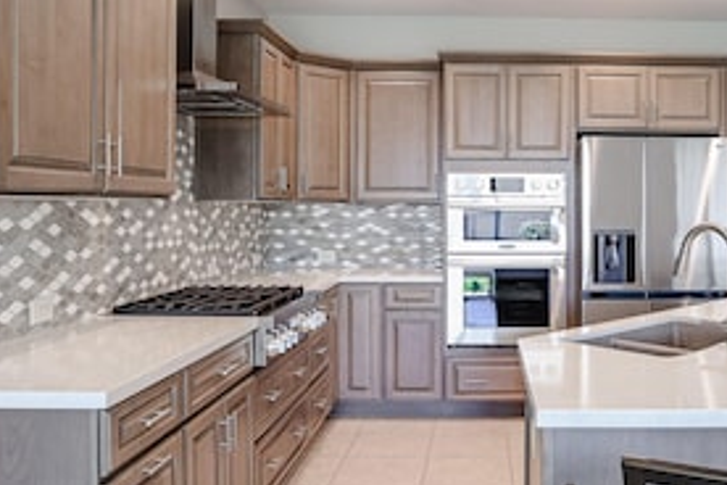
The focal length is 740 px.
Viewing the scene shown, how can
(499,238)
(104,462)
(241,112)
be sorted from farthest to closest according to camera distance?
1. (499,238)
2. (241,112)
3. (104,462)

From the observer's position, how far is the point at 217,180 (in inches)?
159

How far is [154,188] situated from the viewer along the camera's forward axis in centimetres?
259

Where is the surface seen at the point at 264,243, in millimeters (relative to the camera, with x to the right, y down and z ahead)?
(-617, 1, 5210)

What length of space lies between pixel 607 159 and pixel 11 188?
3285 mm

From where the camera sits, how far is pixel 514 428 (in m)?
4.37

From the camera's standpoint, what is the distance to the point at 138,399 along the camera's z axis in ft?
6.73

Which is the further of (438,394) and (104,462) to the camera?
(438,394)

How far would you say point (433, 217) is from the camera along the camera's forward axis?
5030mm

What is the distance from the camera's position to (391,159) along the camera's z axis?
15.6 feet

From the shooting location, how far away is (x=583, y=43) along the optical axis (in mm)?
4861

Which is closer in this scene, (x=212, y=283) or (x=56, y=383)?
(x=56, y=383)

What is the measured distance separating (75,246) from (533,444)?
73.2 inches

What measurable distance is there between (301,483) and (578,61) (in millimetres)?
2879

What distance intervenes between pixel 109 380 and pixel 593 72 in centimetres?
349

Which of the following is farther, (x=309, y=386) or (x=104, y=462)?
(x=309, y=386)

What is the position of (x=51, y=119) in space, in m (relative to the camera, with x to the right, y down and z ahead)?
(-0.77, -0.32, 2.07)

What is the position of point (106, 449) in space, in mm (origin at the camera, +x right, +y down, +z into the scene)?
(-584, 487, 1912)

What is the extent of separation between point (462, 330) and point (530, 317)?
432 mm

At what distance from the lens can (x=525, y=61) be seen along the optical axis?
4463 mm

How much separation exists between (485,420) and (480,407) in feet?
0.29

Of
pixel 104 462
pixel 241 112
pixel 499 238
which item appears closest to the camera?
pixel 104 462

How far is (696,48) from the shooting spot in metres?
4.73
